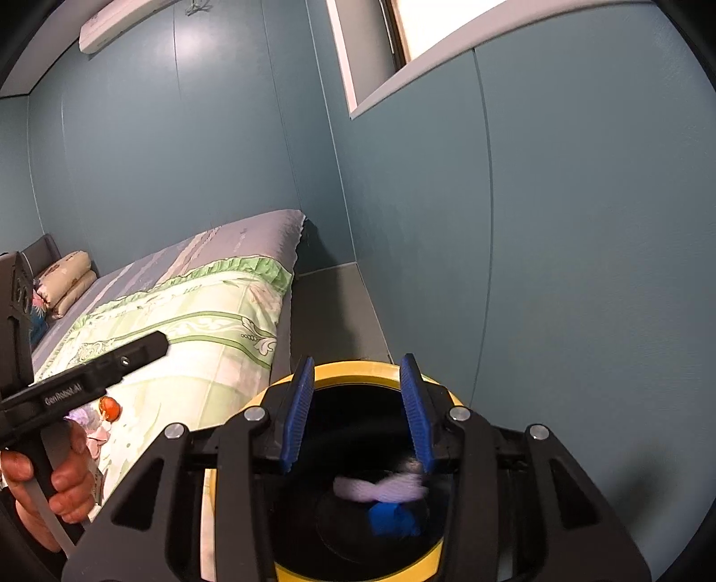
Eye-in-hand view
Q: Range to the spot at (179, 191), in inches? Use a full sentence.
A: Measured from the camera, the spot at (179, 191) is 55.1 in away.
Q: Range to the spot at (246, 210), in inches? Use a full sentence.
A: Measured from the camera, the spot at (246, 210) is 61.2 in away.
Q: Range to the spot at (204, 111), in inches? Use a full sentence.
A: Measured from the camera, the spot at (204, 111) is 46.8 in away.
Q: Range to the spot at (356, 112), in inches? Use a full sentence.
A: Measured from the camera, the spot at (356, 112) is 24.3 in away.
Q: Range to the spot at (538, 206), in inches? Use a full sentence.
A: Measured from the camera, the spot at (538, 206) is 5.7 in away.
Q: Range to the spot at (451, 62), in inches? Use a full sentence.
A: Measured from the camera, the spot at (451, 62) is 6.6 in away.
